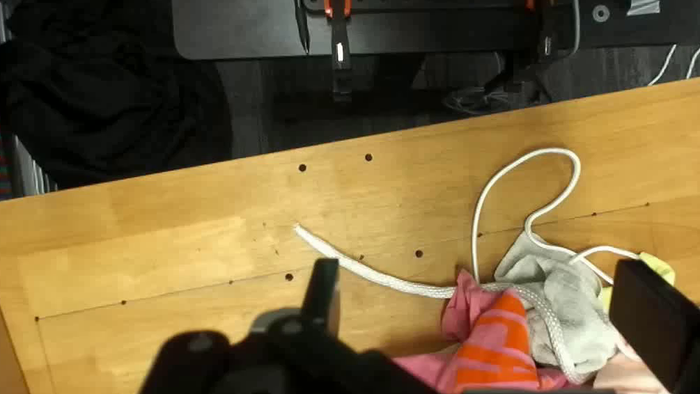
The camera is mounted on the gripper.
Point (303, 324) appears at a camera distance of 0.117 meters.
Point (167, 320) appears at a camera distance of 0.623 meters.
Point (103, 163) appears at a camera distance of 1.412 meters.
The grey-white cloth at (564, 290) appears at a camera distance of 0.539 meters.
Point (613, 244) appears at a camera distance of 0.611 meters.
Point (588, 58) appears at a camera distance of 1.436 meters.
